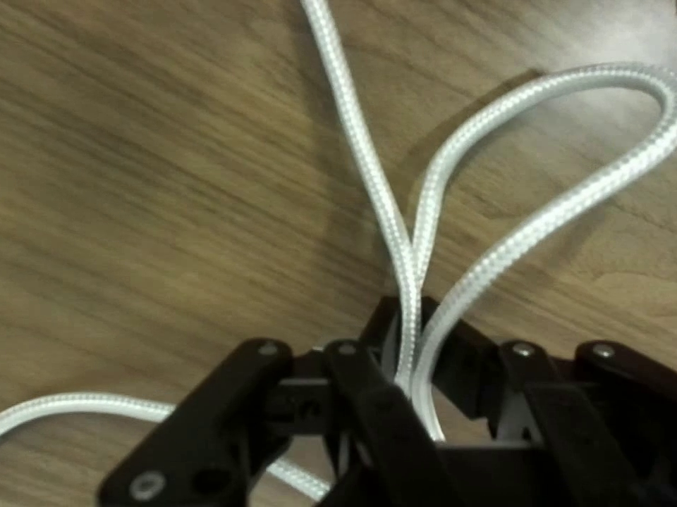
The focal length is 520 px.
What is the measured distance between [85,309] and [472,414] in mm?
123

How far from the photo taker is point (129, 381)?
17.3cm

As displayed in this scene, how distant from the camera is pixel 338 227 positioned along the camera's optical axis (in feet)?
0.54

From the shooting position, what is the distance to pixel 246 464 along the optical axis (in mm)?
92

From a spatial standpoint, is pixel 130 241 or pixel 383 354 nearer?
pixel 383 354

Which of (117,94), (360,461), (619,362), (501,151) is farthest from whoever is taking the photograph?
(501,151)

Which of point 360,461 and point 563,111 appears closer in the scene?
point 360,461

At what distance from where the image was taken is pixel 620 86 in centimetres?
15.6

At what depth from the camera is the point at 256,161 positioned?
15.6 centimetres

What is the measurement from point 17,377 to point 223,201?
9.2cm

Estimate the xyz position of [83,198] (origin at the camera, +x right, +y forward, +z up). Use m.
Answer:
(-0.077, 0.152, 0.017)

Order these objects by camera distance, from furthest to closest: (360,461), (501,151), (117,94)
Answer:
(501,151)
(117,94)
(360,461)

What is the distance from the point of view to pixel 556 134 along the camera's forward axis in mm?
165

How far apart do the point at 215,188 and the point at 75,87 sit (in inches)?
1.86

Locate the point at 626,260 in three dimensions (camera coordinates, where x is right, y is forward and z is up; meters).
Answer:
(0.099, 0.183, -0.002)

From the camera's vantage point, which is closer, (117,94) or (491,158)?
(117,94)

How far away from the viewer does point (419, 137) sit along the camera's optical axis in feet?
0.52

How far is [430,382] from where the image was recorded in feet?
0.35

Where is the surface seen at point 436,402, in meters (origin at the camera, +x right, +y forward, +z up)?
(0.019, 0.099, -0.028)

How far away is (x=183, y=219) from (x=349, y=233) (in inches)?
2.06

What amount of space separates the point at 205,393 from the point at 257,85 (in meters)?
0.09

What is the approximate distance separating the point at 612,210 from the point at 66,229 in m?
0.17

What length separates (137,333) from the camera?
168 mm
